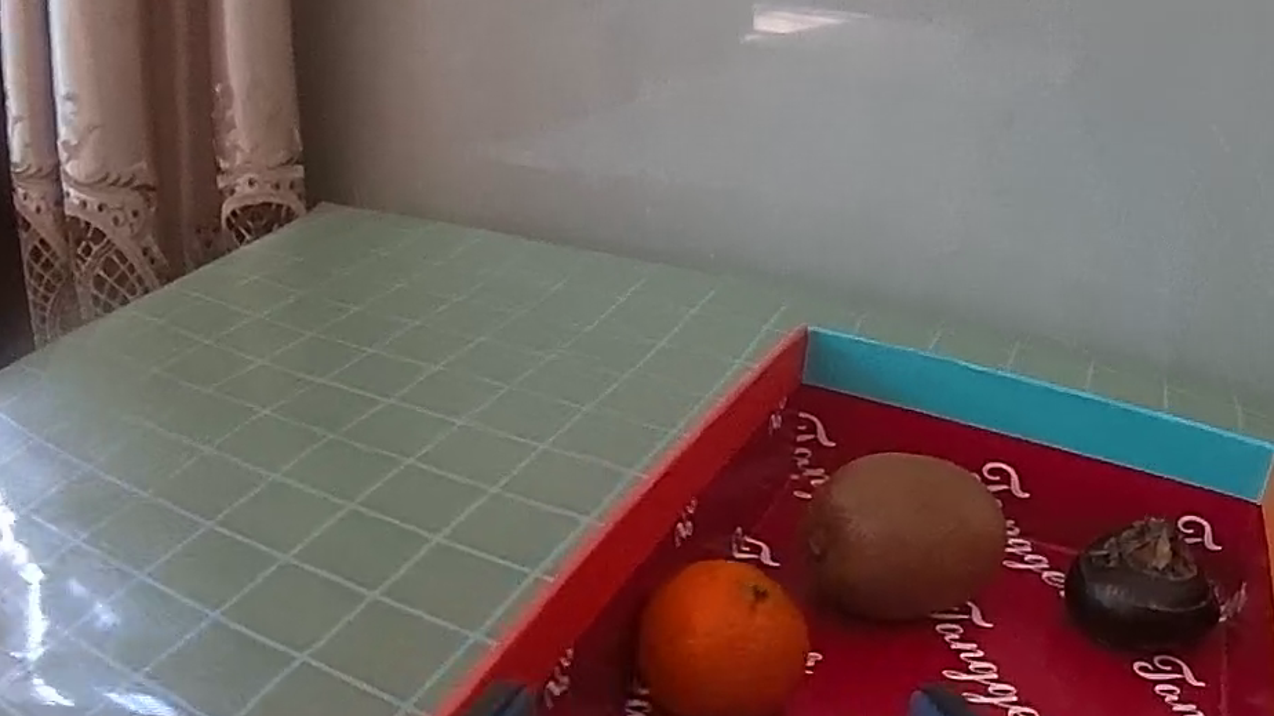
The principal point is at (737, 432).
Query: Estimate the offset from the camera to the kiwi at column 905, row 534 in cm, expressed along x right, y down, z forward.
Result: 5.0, 2.1, 27.8
